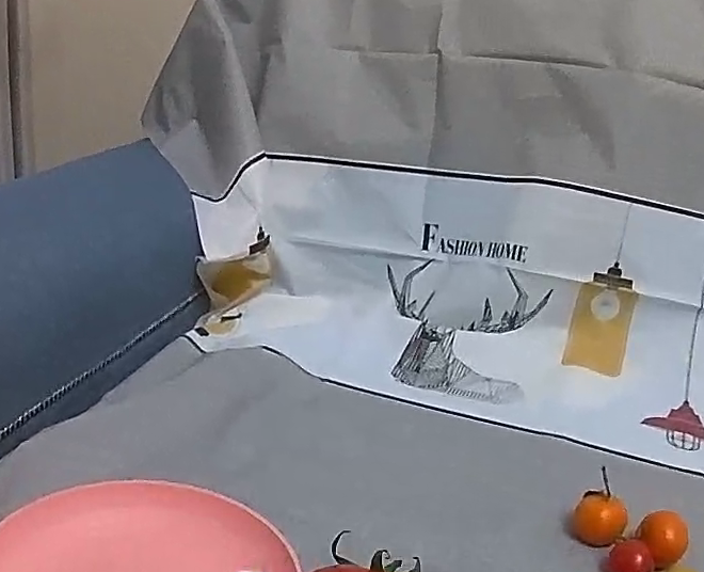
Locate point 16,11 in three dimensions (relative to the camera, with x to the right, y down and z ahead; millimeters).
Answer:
(-521, -450, 1137)

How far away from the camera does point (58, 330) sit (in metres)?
0.597

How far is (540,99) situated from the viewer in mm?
782

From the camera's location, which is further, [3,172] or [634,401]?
[3,172]

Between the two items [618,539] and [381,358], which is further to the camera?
[381,358]

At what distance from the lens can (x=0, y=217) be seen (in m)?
0.624

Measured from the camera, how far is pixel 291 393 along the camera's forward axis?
2.274 feet

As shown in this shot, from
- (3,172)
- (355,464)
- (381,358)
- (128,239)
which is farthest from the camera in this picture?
(3,172)

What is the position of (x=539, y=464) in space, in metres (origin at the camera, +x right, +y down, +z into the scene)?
(0.150, 0.140, 0.617)

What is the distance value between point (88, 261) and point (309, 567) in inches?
12.68

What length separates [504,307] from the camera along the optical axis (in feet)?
2.617

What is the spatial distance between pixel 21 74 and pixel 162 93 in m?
0.417

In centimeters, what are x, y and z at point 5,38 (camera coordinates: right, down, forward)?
(-53.0, -40.0, 112.4)

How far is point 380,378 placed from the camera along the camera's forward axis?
73.4cm

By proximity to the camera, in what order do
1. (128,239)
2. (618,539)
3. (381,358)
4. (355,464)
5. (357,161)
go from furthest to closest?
(357,161), (381,358), (128,239), (355,464), (618,539)

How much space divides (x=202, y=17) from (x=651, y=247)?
21.42 inches

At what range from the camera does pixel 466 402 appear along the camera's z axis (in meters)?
0.707

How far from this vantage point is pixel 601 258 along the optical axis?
2.542ft

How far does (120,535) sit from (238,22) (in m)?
0.600

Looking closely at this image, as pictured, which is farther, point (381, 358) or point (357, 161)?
point (357, 161)

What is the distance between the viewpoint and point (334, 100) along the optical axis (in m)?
0.843

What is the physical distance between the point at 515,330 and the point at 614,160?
7.88 inches

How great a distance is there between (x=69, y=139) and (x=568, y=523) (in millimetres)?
1000
